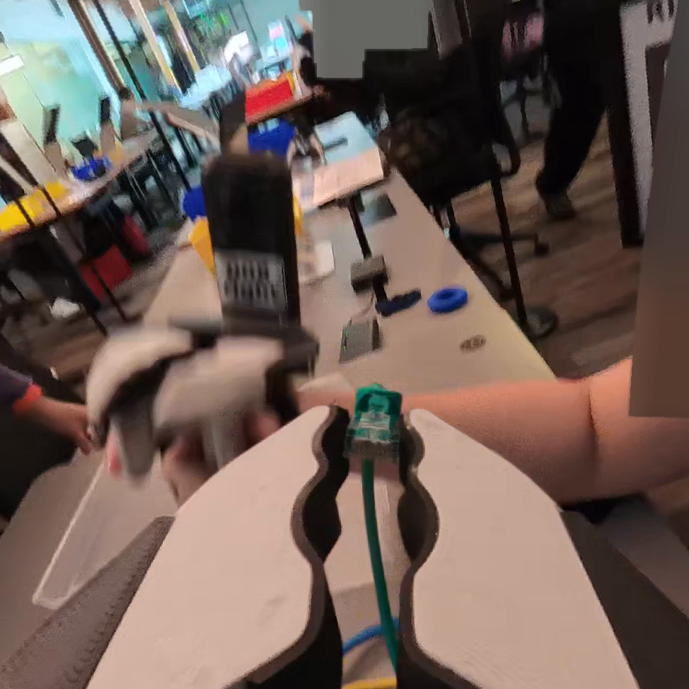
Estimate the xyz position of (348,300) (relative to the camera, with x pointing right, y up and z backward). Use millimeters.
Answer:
(14, 71, -1151)

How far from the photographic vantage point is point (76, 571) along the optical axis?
510 millimetres

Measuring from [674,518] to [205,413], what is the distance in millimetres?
528

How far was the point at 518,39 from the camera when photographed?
4150mm

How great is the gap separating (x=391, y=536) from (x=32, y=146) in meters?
3.680

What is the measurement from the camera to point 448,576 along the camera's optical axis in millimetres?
77

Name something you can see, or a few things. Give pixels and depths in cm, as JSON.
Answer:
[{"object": "green plug", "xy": [373, 423], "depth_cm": 12.7}]

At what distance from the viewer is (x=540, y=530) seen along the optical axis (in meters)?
0.085

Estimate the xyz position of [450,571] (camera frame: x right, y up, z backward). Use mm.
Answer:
(16, -34, -78)

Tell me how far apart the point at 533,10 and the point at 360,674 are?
14.452 feet

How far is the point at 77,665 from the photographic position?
6.6 cm

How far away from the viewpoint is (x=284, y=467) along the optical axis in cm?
10.3

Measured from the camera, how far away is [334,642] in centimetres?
8.0

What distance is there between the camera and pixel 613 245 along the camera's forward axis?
2.444 metres
